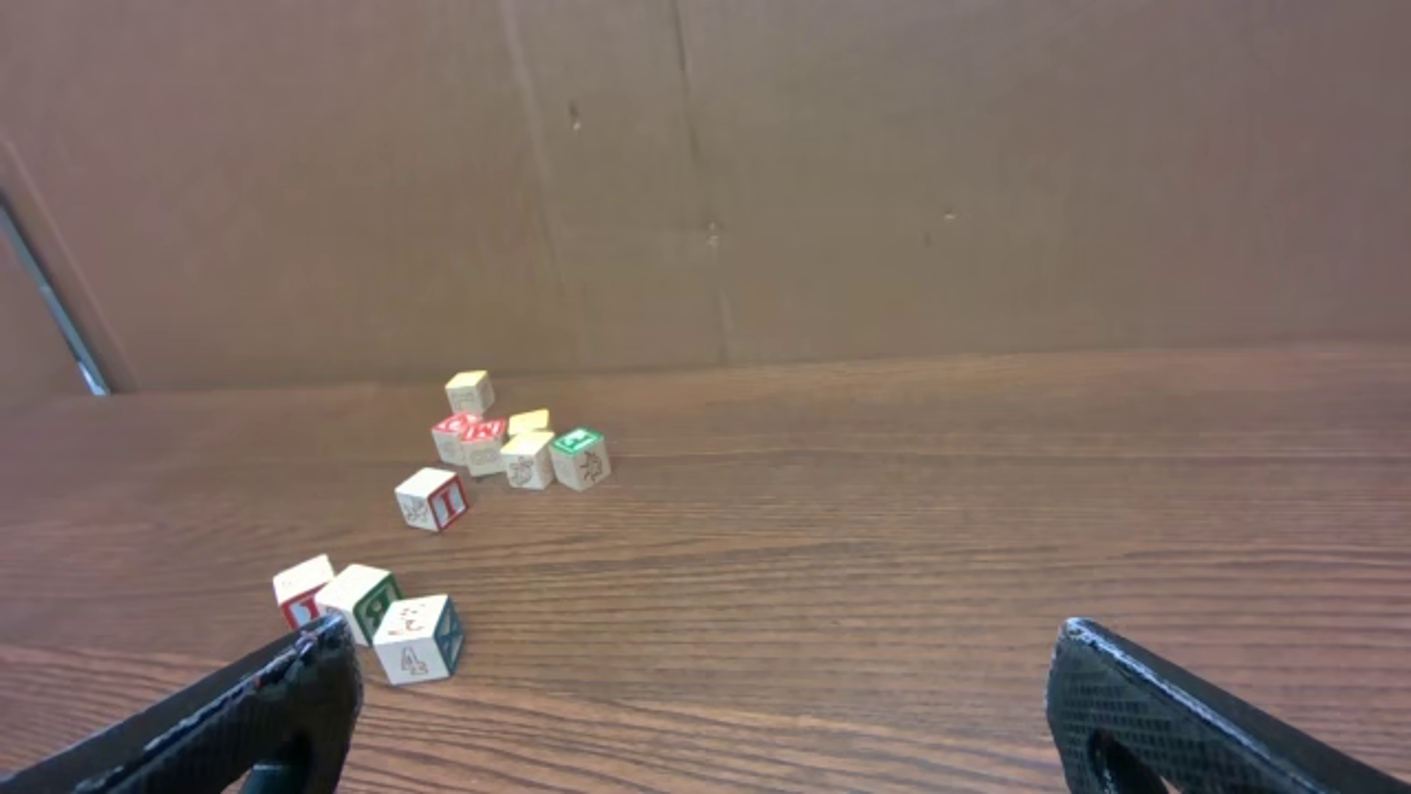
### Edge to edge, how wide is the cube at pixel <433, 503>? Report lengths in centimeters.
4 centimeters

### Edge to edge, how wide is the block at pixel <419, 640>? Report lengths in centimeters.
4 centimeters

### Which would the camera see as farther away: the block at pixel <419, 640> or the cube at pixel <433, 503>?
The cube

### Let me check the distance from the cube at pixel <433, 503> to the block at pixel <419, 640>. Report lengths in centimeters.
14 centimeters

